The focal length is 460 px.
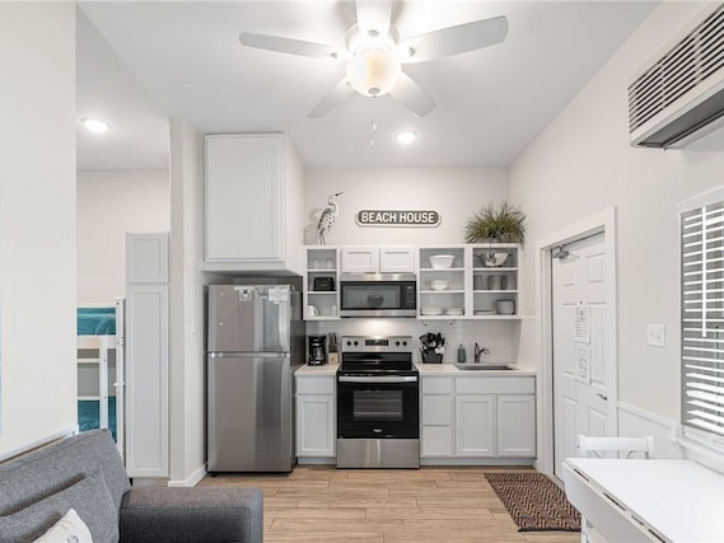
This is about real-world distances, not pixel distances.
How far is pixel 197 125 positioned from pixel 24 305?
232 cm

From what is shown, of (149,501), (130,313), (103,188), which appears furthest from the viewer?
(103,188)

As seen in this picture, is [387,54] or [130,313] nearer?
[387,54]

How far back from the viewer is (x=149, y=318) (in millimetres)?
3668

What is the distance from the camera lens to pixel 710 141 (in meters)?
1.88

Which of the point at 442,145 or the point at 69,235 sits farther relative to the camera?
the point at 442,145

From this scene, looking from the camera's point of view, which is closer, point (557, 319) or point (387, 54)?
point (387, 54)

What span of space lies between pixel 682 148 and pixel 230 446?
12.4ft

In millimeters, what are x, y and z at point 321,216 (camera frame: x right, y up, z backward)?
(-425, 572, -4823)

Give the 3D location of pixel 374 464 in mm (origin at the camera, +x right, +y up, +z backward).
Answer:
(114, -1716, -4089)

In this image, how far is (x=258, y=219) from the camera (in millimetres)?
3891

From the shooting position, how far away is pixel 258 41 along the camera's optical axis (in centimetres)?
209

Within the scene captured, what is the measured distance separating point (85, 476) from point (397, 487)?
2.49m

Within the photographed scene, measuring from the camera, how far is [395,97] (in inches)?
104

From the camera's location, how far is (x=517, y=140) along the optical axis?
412 cm

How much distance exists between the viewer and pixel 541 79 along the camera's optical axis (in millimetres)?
2961

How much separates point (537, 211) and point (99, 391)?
4013mm

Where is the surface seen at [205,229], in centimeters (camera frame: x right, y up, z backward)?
(-132, 35, -390)

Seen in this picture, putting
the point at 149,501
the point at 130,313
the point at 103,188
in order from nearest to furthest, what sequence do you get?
the point at 149,501
the point at 130,313
the point at 103,188

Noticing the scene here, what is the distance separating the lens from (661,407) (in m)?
2.23

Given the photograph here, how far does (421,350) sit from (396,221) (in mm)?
1381

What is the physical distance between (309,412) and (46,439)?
8.04 ft

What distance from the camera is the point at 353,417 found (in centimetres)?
413
